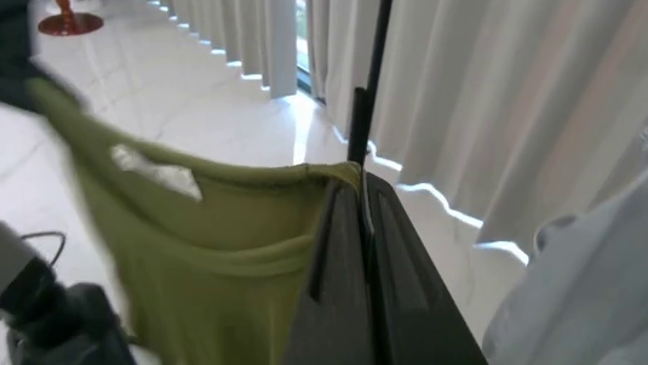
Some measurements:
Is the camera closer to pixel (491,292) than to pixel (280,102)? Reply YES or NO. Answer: YES
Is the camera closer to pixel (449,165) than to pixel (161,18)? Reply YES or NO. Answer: YES
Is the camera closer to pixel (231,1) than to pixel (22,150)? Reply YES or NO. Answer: NO
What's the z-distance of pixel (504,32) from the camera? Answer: 1.17 meters
